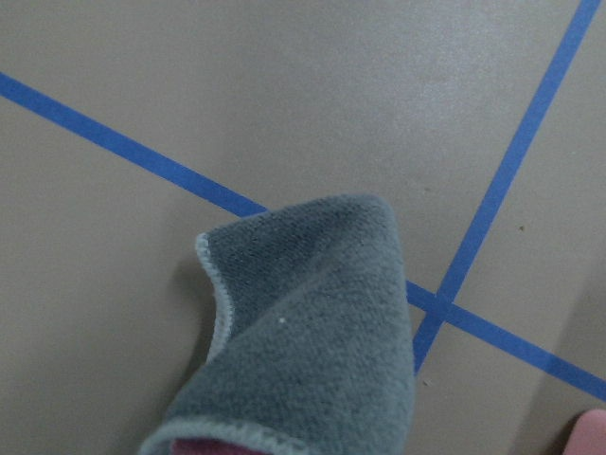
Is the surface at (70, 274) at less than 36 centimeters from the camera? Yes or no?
yes

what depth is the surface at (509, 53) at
Around 23.2 centimeters.

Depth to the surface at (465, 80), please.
I'd estimate 23.0 centimeters.

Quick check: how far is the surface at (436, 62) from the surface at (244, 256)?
14.3 centimeters or so.

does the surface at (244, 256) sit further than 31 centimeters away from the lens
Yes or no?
no

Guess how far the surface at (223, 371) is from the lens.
Approximately 11.8 centimeters.

